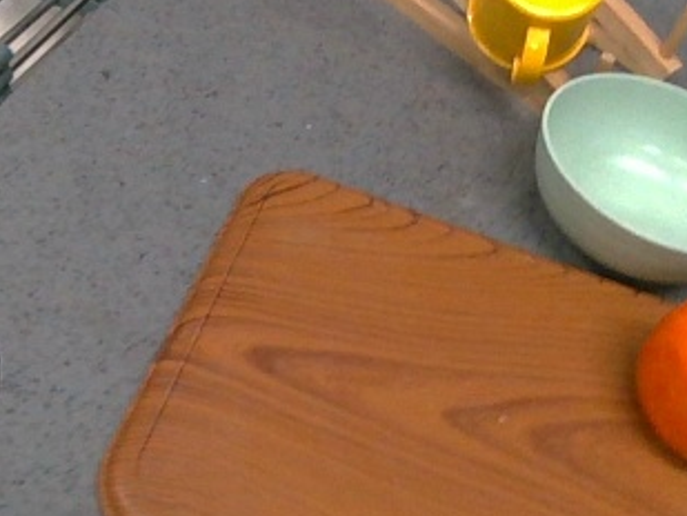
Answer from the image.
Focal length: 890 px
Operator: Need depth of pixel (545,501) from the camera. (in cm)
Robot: 38 cm, roughly.
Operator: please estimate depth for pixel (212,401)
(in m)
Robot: 0.38 m, roughly.
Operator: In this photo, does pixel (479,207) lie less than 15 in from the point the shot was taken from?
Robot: No
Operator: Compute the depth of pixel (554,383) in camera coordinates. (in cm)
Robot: Around 43 cm.
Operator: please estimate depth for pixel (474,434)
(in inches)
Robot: About 16 in.
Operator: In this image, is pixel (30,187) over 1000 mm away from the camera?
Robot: No
